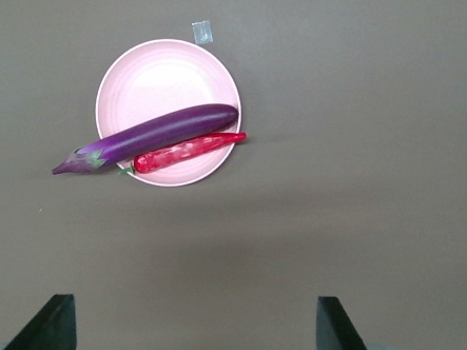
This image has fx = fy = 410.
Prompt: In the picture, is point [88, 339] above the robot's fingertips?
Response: No.

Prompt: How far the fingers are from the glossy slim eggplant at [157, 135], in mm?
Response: 388 mm.

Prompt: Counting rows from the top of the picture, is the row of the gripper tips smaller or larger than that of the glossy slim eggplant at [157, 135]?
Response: Larger.

